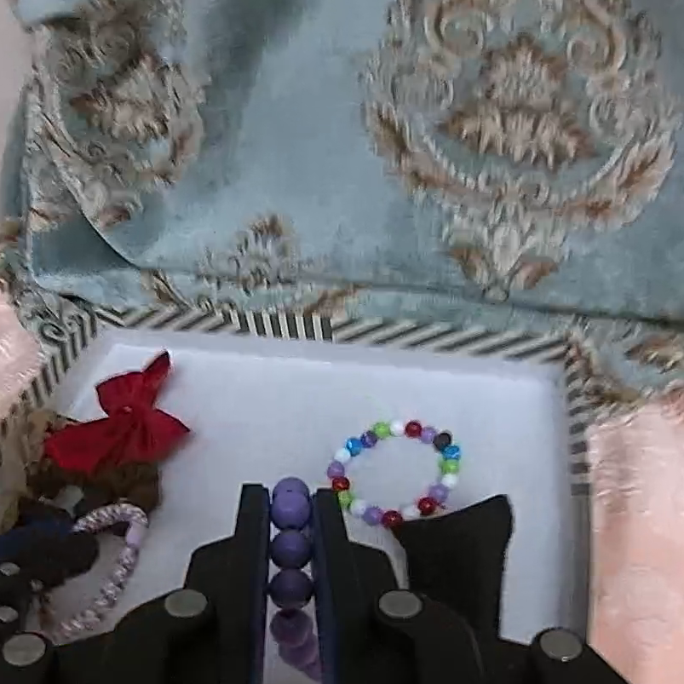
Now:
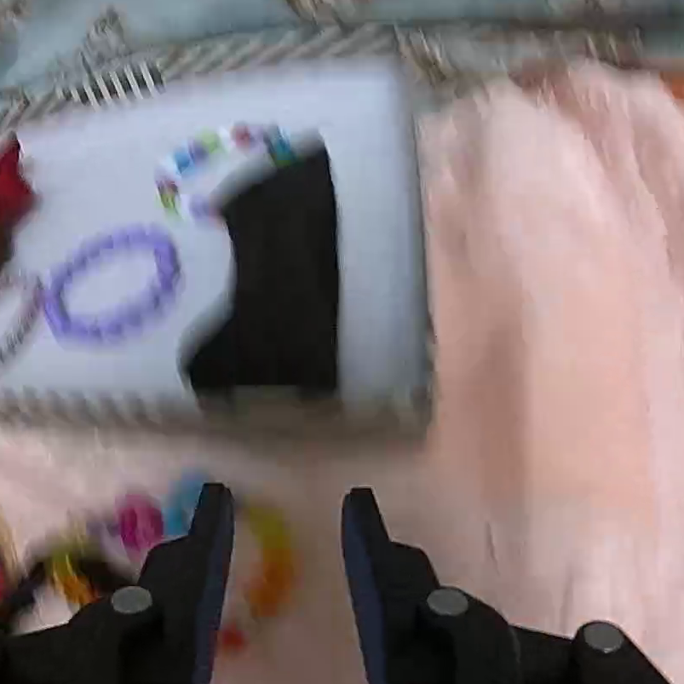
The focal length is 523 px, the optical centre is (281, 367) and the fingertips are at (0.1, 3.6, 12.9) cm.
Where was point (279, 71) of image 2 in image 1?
[452, 361]
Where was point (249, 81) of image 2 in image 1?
[421, 363]
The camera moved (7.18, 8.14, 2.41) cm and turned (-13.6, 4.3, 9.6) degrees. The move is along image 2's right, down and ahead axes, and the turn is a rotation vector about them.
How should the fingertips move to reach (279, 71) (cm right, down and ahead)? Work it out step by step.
Same point in image 1: (452, 361)
Lens distortion: too large to triangulate
Depth ~ 27.2 cm
Right of the camera ~ -0.1 cm
Down from the camera ~ -17.3 cm
From the fingertips = (right, down, depth) - fingertips = (-0.1, -17.3, 27.2) - (0.1, 3.6, 12.9) = (-0.2, -20.9, 14.3) cm
Between the fingers? no
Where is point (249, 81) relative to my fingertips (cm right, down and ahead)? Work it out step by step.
Same point in image 1: (421, 363)
Lens distortion: too large to triangulate
Depth ~ 28.0 cm
Right of the camera ~ -1.9 cm
Down from the camera ~ -17.2 cm
From the fingertips = (right, down, depth) - fingertips = (-1.9, -17.2, 28.0) - (0.1, 3.6, 12.9) = (-2.0, -20.8, 15.1) cm
Between the fingers? no
